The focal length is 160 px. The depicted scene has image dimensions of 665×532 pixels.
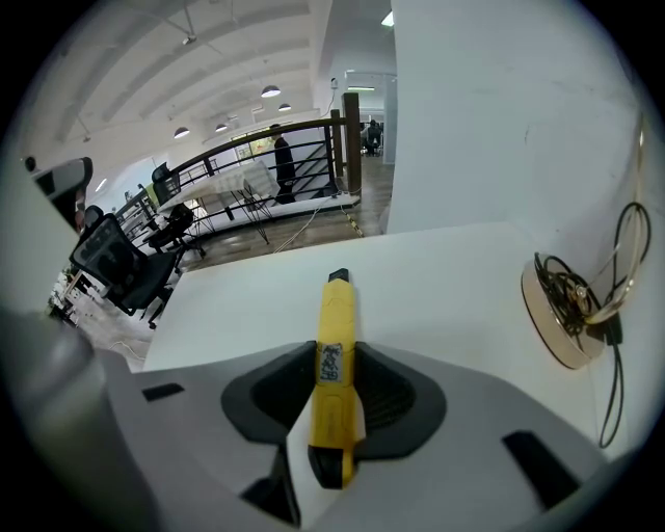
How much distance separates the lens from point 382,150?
377.3 centimetres

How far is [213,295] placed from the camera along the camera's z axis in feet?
0.56

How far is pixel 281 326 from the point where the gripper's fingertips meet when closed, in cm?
5.4

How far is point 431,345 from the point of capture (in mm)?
110

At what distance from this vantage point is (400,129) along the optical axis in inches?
19.43

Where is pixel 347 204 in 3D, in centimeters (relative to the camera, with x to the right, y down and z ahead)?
(15.8, -78.4, 193.4)

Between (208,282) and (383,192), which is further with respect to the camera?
(383,192)

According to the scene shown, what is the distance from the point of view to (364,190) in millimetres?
2442

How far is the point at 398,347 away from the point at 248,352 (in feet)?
0.42

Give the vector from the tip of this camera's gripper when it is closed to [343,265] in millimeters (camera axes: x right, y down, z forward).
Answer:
(17, -53, 78)

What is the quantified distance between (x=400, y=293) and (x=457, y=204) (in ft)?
1.29

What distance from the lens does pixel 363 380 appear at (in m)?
0.08

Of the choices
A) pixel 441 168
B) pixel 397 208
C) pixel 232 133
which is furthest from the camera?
pixel 232 133

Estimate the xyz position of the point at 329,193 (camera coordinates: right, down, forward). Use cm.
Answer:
(-7.3, -97.5, 203.2)

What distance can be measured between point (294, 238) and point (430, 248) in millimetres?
1574

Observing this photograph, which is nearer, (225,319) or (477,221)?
(225,319)

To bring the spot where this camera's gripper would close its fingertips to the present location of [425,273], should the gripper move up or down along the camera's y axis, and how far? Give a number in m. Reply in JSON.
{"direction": "up", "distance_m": 0.043}

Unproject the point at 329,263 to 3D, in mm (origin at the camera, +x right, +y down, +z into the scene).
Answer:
(-6, -2, 189)

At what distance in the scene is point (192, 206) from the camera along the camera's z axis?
147.7 cm

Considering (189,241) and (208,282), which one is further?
(189,241)

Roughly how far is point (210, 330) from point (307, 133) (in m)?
2.19

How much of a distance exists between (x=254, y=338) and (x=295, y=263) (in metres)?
0.10

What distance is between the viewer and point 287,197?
2.01 metres

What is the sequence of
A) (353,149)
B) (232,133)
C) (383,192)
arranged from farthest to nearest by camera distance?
1. (232,133)
2. (383,192)
3. (353,149)

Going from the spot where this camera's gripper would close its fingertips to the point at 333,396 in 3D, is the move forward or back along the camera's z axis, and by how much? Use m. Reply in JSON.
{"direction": "back", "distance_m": 0.019}

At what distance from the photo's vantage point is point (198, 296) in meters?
0.17

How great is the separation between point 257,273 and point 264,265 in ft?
0.05
